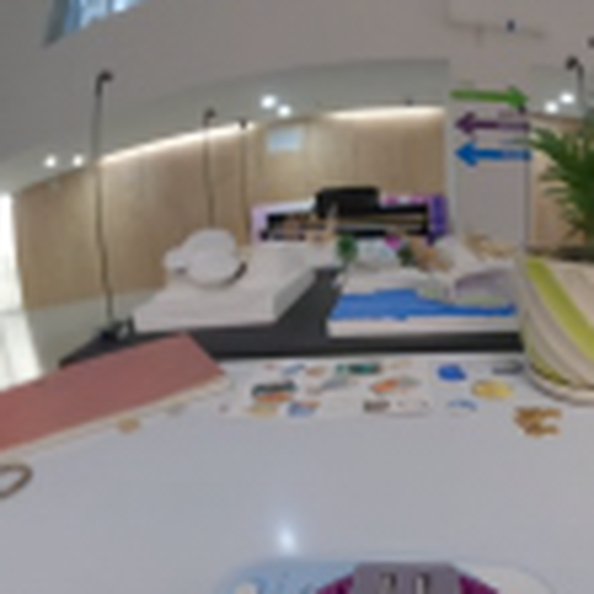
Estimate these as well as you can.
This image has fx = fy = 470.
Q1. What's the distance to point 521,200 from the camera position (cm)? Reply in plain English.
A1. In this image, the depth of point 521,200 is roughly 327cm.

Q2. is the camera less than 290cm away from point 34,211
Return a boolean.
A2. False

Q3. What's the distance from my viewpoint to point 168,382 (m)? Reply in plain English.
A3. Measured from the camera, point 168,382 is 0.59m away.

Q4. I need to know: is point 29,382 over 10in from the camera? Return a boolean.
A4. True

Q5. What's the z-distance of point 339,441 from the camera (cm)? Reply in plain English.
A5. The distance between the lens and point 339,441 is 41cm.

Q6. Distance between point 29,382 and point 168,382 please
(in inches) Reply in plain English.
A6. The Euclidean distance from point 29,382 to point 168,382 measures 11in.

